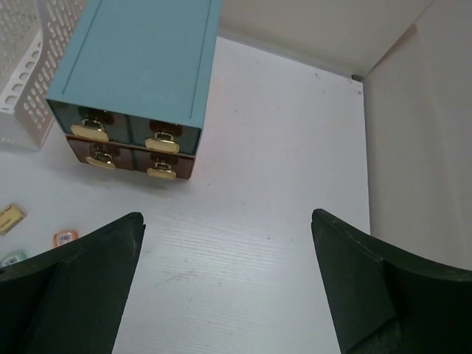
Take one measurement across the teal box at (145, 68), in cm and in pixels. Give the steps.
Real size ≈ 15.9 cm
Edge pixels: (63, 57), (209, 78)
Apparent size = √((209 − 63)² + (78 − 57)²) = 148 px
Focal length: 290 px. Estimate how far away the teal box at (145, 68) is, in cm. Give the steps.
Depth = focal length × real size / apparent size = 290 × 15.9 / 148 = 31.2 cm
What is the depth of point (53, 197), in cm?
39.2
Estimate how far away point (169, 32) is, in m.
0.361
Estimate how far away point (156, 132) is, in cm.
33.1
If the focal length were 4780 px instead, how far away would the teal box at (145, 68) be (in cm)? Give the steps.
Depth = focal length × real size / apparent size = 4780 × 15.9 / 148 = 513.5 cm
